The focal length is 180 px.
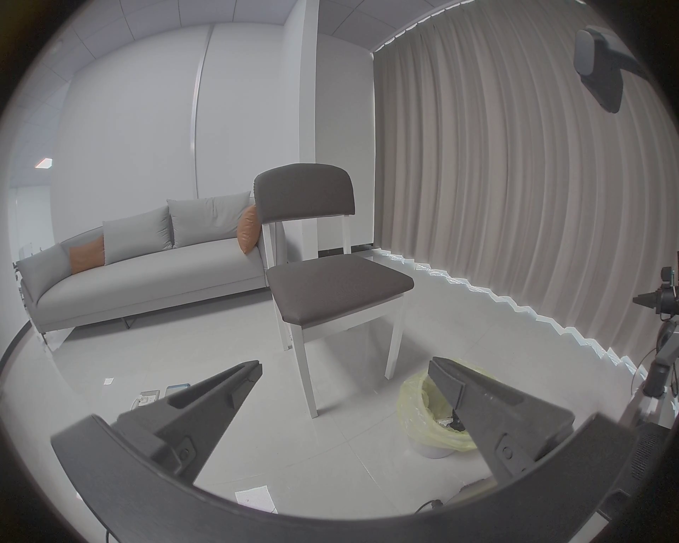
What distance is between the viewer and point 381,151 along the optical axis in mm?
1999

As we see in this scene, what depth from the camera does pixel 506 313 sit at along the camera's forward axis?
3.287 feet

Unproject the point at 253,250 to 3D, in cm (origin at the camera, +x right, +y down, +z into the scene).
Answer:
(-53.7, -13.8, 107.6)

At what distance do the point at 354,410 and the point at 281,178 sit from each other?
2.804ft

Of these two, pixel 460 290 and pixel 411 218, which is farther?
pixel 411 218

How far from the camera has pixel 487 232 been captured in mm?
1186

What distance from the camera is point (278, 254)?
1144mm

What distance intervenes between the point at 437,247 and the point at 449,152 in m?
0.90

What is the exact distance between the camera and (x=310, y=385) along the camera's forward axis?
1.503 feet

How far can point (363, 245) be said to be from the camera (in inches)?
97.41

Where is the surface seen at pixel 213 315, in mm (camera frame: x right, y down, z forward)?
(-846, 289, 1056)

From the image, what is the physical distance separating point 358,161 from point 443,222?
4.119 feet

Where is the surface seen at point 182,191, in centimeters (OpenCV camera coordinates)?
(-144.8, -74.6, 127.2)

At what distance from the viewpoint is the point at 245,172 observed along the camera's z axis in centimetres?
148.0

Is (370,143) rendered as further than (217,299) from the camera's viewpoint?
Yes

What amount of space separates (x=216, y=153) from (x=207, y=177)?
0.24 meters

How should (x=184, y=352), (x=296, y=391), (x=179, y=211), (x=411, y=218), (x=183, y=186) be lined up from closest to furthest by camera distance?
(x=296, y=391)
(x=184, y=352)
(x=179, y=211)
(x=183, y=186)
(x=411, y=218)

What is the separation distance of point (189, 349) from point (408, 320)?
1.25m

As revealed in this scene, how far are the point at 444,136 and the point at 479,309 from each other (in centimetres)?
150.6

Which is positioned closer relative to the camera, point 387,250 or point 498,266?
point 498,266

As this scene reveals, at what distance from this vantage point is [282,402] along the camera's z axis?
1.869 ft

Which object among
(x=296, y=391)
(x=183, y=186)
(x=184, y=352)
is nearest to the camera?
(x=296, y=391)

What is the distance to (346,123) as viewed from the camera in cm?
178.6
